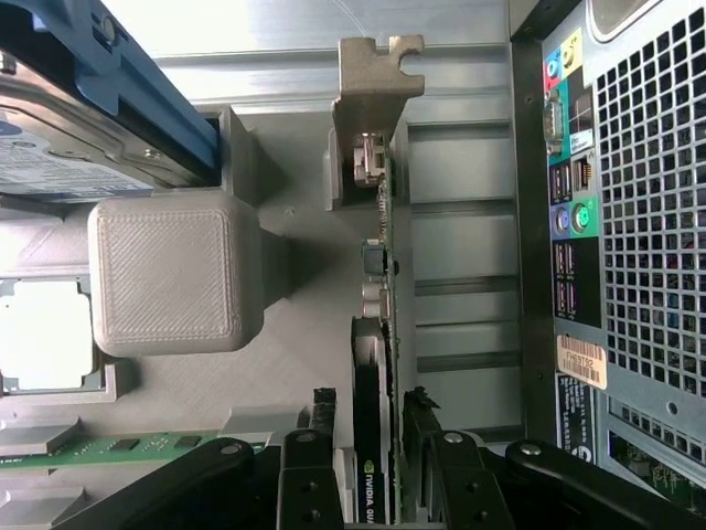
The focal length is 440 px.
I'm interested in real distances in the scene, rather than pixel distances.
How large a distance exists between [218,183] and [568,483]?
15.7cm

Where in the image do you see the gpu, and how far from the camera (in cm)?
(374, 332), 14.8 cm

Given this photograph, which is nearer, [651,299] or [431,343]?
[651,299]

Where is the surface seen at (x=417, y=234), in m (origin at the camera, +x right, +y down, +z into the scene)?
(0.034, -0.018, 0.225)

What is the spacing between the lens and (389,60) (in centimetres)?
9.6

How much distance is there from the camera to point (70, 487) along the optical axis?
0.21 metres

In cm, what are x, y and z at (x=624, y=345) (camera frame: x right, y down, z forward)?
(10.3, 2.8, 16.2)

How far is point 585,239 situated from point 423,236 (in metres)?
0.07

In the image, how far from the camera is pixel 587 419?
0.21m

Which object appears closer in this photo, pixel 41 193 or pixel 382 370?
pixel 382 370

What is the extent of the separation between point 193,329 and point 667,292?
0.466 ft

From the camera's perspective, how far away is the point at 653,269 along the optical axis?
0.14 m

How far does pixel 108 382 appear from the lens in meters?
0.20

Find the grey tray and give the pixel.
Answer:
(303,332)

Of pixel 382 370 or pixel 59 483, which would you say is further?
pixel 59 483

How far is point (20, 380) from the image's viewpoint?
0.20 meters

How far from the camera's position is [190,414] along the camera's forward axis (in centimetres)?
21.6

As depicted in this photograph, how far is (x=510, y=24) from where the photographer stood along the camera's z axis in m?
0.21

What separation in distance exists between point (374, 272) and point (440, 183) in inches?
3.81
